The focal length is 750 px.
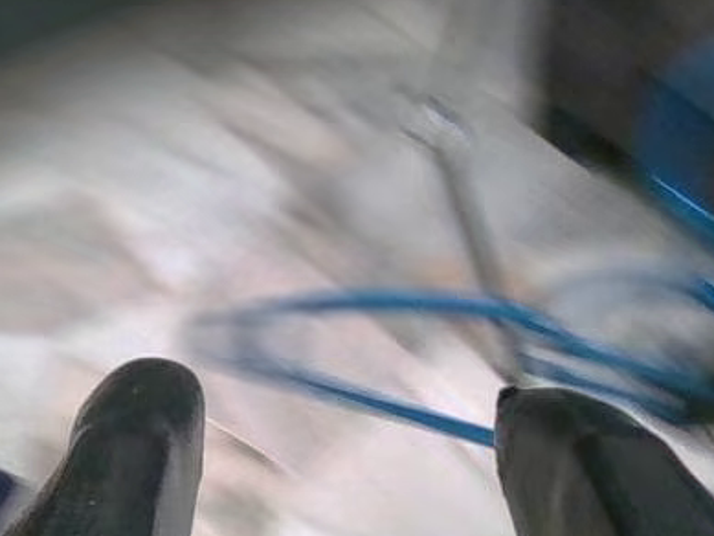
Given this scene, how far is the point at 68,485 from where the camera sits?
0.06 metres

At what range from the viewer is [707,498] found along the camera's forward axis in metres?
0.07

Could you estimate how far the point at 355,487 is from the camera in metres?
0.89

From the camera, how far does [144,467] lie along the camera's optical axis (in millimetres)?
66

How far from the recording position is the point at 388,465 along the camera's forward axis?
912mm

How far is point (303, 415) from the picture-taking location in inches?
37.37

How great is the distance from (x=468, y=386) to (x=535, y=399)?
91.2 centimetres

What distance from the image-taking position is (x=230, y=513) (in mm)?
860

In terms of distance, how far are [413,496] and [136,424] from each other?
2.822ft

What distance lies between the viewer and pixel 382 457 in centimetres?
91.7

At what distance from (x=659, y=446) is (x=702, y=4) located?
1.00 m

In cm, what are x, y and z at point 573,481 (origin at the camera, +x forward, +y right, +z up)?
(7.7, 2.2, -2.2)

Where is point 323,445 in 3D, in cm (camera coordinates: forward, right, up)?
(92.5, -4.1, -22.2)

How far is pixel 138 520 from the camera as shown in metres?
0.06

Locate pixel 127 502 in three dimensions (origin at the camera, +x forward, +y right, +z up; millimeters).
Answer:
(62, -20, -20)
